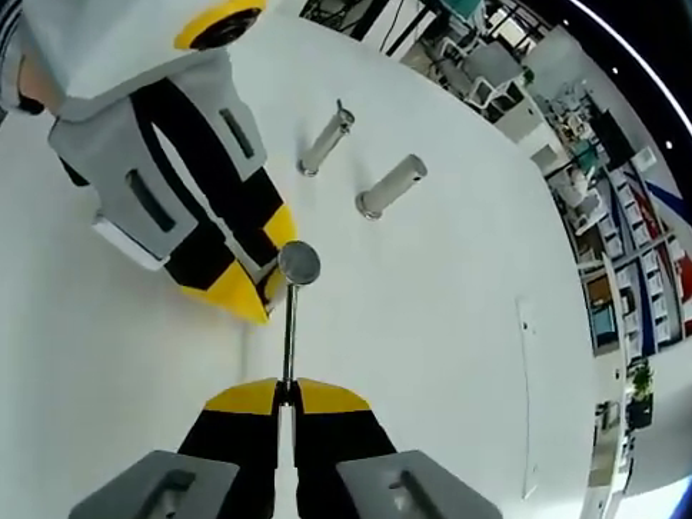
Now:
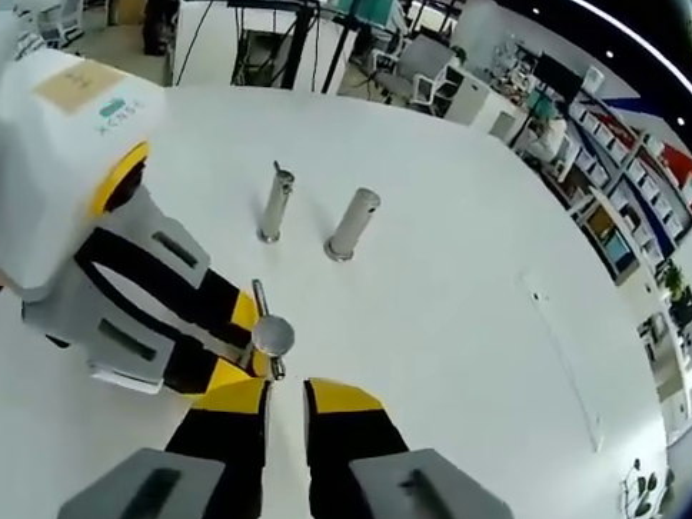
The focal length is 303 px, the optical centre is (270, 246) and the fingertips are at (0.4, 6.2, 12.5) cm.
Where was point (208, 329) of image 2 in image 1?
[233, 230]
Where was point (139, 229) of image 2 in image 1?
[209, 97]
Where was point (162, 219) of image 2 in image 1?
[235, 99]
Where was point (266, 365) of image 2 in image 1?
[281, 290]
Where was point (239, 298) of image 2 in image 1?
[279, 210]
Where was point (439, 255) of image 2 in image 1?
[457, 248]
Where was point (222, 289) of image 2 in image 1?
[267, 193]
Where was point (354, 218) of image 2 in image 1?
[395, 181]
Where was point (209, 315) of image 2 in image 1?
[241, 215]
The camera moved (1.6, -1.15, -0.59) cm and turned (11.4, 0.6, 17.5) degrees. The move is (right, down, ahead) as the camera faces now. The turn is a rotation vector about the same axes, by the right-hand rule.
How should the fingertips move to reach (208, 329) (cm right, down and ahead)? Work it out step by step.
Match in image 1: (233, 230)
Lens distortion: too large to triangulate
Estimated depth ≈ 15.9 cm
Right of the camera ≈ -3.4 cm
Down from the camera ≈ 4.5 cm
Offset = (right, down, depth) - fingertips = (-3.4, 4.5, 15.9) - (0.4, 6.2, 12.5) = (-3.8, -1.7, 3.4) cm
Between the fingers? no
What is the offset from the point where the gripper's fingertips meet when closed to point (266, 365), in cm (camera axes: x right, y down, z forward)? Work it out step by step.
Match in image 1: (281, 290)
Lens distortion: small
Corrected for the turn = (281, 290) rotated by (-11.4, -0.6, -17.5) degrees = (301, 348)
Shift in x = 301 - 266 = 35 px
Pixels from centre = 301 - 270 = 31 px
Depth = (focal length × move right - pixels from centre × move ahead) / shift = (303 × 1.6 - 31 × (-0.59)) / 35 = (484.8 - (-18.29)) / 35 = 503.09 / 35 = 14.4 cm
Right of the camera ≈ -0.2 cm
Down from the camera ≈ 6.0 cm
Offset = (right, down, depth) - fingertips = (-0.2, 6.0, 14.4) - (0.4, 6.2, 12.5) = (-0.6, -0.2, 1.9) cm
Between the fingers? no
